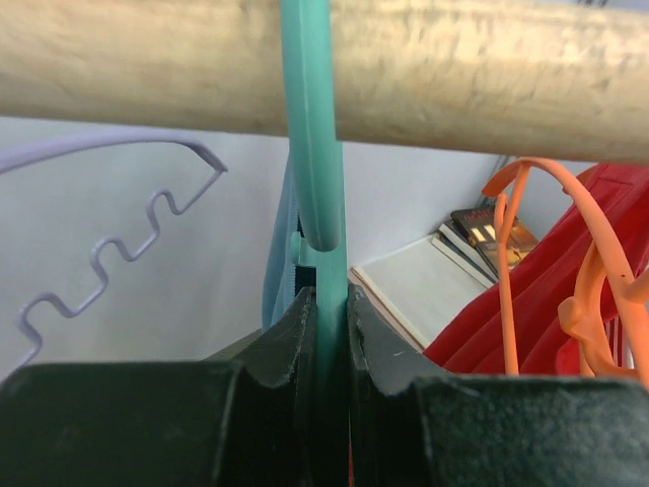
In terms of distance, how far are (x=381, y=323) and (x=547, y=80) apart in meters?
0.066

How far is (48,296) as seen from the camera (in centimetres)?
36.8

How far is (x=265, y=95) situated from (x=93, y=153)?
304mm

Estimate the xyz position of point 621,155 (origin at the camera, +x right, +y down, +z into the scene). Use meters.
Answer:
(0.058, -0.018, 0.078)

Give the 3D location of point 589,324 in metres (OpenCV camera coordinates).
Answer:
(0.097, 0.030, 0.146)

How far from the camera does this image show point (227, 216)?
44.9cm

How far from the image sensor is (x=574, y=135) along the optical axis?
7.3cm

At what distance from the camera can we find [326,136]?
7.6 cm

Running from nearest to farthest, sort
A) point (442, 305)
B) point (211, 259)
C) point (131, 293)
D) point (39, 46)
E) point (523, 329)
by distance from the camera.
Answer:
point (39, 46) → point (523, 329) → point (131, 293) → point (211, 259) → point (442, 305)

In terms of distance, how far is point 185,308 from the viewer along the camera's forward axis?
0.506 meters

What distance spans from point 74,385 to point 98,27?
2.18 inches

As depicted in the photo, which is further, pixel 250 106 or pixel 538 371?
pixel 250 106

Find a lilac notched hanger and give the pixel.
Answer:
[122,244]

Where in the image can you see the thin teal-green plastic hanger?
(313, 151)

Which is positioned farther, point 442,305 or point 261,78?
point 442,305

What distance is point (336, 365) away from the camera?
4.38 inches

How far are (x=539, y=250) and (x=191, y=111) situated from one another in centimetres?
29.4

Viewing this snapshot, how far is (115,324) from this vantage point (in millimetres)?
446

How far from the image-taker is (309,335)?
9.9 centimetres
